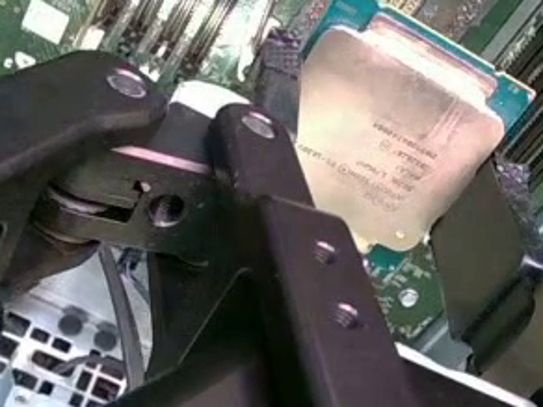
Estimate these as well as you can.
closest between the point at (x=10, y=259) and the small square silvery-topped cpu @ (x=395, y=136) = The point at (x=10, y=259)
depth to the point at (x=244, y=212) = 9.2 centimeters
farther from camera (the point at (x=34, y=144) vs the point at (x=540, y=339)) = The point at (x=540, y=339)
